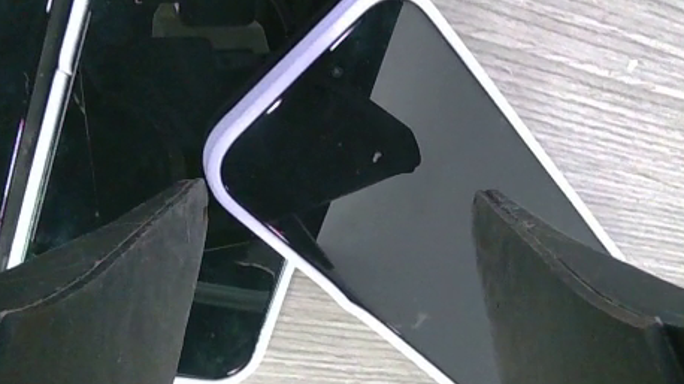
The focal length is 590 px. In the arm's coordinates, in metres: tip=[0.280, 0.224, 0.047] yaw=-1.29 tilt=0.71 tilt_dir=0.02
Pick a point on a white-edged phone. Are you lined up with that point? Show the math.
White-edged phone: at (360, 150)
Going straight down, the gripper lands at: (324, 183)
Offset right in the image ≈ 0.010 m
Offset up in the image ≈ 0.010 m
Image right, in the arm's axes = (cos(yaw), sin(yaw)) = (cos(-1.29), sin(-1.29)) = (0.277, -0.961)
Image up, in the arm's axes = (-sin(yaw), cos(yaw)) = (0.961, 0.277)
Move = offset right × image right + offset up × image up = 0.010 × (0.277, -0.961) + 0.010 × (0.961, 0.277) = (0.012, -0.007) m
New position = tip + move = (0.280, 0.224) + (0.012, -0.007) = (0.292, 0.217) m
Length of the move = √(0.012² + (-0.007)²) = 0.014 m
Lined up (within 0.02 m)? 0.014 < 0.02, so yes
